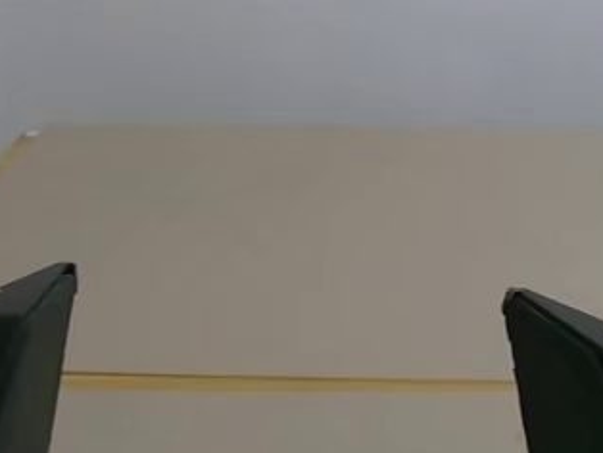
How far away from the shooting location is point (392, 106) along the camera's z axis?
1049mm

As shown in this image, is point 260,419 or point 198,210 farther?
point 198,210

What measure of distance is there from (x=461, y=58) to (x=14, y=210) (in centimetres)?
62.1

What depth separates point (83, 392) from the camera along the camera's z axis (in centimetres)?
44.5

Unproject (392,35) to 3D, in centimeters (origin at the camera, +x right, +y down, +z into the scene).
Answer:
(11.6, -24.7, 101.2)

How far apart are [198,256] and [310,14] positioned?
48.6 centimetres

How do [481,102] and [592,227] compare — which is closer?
[592,227]

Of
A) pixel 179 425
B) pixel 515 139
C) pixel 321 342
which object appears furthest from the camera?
pixel 515 139

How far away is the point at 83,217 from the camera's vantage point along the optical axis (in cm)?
67.8

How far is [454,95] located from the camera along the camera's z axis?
1.050m

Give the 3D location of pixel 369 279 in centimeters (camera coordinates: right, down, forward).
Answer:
(5.2, 4.2, 59.5)

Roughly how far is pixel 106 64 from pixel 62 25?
0.242 feet

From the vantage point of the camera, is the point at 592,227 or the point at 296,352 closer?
the point at 296,352

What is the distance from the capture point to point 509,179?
2.668 ft

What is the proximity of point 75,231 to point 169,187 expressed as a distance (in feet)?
0.433

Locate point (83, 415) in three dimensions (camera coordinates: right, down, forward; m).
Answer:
(-0.127, 0.110, 0.426)

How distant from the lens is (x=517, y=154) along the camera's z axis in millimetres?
890

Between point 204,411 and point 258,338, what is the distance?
8.5cm

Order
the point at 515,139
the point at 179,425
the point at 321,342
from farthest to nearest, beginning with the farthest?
1. the point at 515,139
2. the point at 321,342
3. the point at 179,425

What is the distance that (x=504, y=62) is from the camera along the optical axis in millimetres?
1039

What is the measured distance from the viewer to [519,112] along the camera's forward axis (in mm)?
1068

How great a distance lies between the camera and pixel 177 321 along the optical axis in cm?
52.5

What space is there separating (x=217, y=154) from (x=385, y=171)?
187 millimetres
